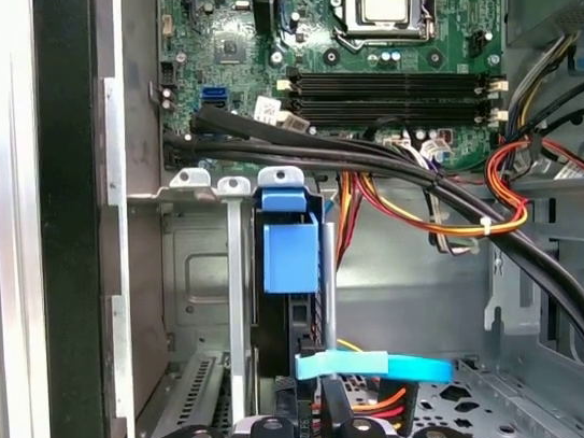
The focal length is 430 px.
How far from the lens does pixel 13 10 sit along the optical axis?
304 millimetres

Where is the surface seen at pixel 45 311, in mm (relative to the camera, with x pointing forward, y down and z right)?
(141, 31, -83)

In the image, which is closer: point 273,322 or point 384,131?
point 273,322

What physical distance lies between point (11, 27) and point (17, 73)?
33mm

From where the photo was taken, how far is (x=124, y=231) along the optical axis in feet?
0.490

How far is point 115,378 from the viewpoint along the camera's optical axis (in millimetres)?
149

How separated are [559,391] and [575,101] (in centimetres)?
21.2

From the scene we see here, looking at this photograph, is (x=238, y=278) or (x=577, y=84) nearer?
(x=238, y=278)

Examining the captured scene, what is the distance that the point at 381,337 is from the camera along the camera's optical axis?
1.069ft

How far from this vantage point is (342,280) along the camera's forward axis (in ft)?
1.058

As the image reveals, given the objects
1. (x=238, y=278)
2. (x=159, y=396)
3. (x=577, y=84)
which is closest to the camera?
(x=238, y=278)

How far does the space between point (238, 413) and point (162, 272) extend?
0.541ft

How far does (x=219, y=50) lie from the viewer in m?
0.297

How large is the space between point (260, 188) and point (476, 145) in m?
0.213

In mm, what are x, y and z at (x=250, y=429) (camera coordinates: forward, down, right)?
(110, 55, -11)

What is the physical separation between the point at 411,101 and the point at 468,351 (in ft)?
0.642

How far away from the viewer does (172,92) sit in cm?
29.1

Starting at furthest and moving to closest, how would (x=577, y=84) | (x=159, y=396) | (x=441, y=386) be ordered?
(x=577, y=84) → (x=441, y=386) → (x=159, y=396)

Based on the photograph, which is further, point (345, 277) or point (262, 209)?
point (345, 277)

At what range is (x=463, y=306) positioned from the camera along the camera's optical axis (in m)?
0.331

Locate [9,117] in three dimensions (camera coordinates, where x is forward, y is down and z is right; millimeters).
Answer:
(306, -74, -207)

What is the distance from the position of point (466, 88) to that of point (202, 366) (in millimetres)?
266

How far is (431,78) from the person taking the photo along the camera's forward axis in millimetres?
304
